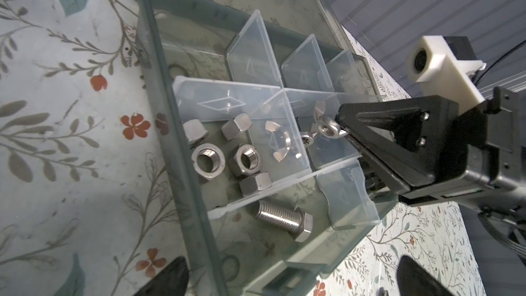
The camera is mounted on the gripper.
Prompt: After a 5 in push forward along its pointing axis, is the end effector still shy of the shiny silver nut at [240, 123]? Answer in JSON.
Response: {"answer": false}

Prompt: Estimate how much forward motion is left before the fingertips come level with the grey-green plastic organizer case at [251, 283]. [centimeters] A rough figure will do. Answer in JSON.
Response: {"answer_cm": 3}

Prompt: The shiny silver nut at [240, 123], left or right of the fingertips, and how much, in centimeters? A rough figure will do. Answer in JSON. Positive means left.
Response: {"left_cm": 4}

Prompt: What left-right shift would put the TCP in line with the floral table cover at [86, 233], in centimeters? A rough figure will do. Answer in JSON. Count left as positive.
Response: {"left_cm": 11}

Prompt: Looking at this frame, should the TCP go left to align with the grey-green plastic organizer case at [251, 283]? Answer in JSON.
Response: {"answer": true}

